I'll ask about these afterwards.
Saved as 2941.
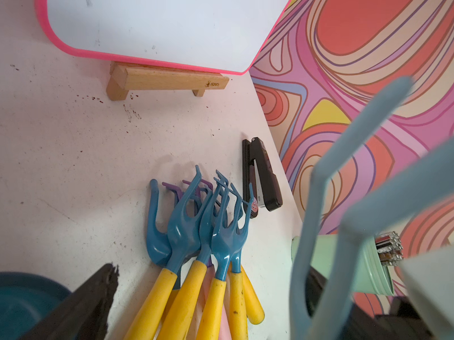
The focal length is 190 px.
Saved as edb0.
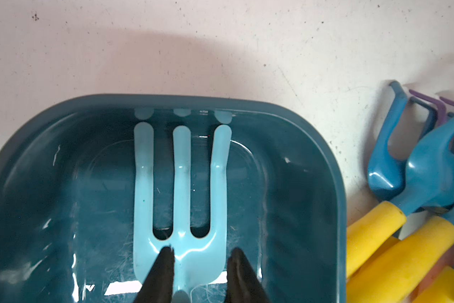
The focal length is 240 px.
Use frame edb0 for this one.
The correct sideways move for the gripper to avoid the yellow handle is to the left.
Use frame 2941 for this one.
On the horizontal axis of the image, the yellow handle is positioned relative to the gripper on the left.
